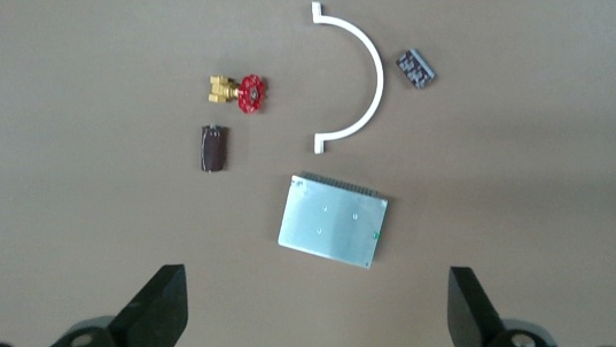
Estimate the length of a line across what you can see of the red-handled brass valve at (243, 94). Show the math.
Real size ≈ 7.4 cm
Endpoints: (210, 94), (264, 94)
Size in the image = 264 − 210 = 54 px
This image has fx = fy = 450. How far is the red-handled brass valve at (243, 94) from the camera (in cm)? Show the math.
Distance = focal length × real size ÷ size in the image = 450 × 7.4 ÷ 54 = 61.7 cm
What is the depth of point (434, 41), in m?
0.586
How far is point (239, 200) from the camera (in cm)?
64.2
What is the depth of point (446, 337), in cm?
64.0
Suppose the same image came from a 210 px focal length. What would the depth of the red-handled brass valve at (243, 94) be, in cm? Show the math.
Distance = focal length × real size ÷ size in the image = 210 × 7.4 ÷ 54 = 28.8 cm
